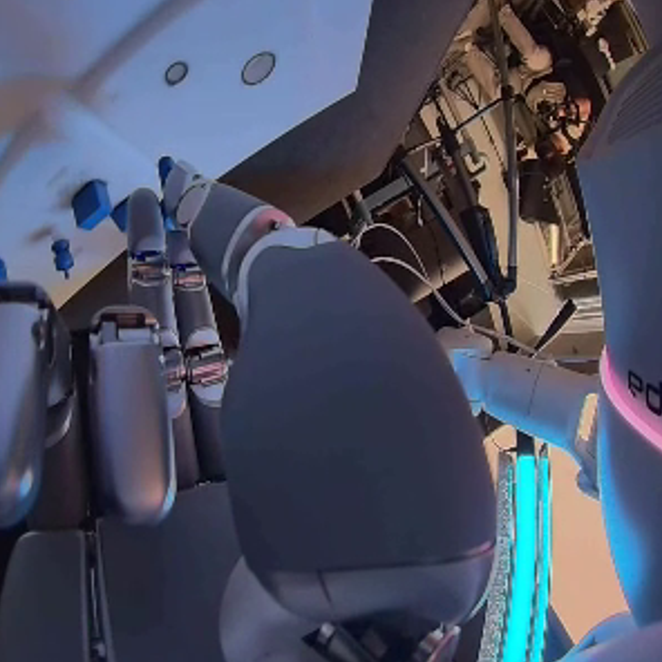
Along the camera's viewing axis, the point at (137,12) is 0.073 meters out.
Along the camera's viewing axis, the point at (79,197) is 0.128 meters out.
Going straight from the point at (191,61) to the point at (171,135) covers 0.050 meters.
In camera coordinates, the point at (260,50) has a depth of 0.132 meters.
The distance between the lens and the point at (171,135) is 0.147 meters.
The point at (235,155) appears at a camera distance of 0.224 meters.
Measured from the camera, the point at (209,83) is 0.130 meters away.
